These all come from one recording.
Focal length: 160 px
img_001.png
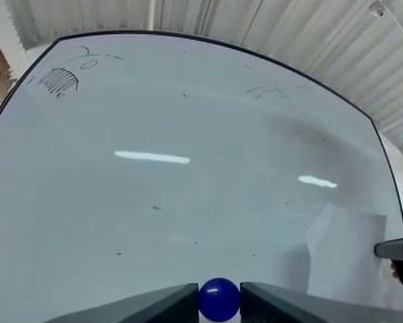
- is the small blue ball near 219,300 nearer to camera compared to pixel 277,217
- Yes.
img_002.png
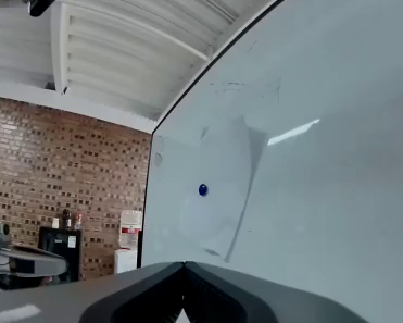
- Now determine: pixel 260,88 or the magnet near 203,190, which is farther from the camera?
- The magnet near 203,190.
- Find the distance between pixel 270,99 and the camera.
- 28.0 cm.
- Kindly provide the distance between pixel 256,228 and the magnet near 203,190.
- 16.5 cm.
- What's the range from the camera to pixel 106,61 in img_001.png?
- 27.5 cm.
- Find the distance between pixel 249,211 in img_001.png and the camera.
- 20.8 cm.
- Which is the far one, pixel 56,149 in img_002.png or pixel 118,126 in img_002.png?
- Pixel 118,126 in img_002.png.
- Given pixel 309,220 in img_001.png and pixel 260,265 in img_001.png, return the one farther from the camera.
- Pixel 309,220 in img_001.png.
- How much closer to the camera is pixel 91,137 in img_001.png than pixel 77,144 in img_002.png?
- 144.4 cm.
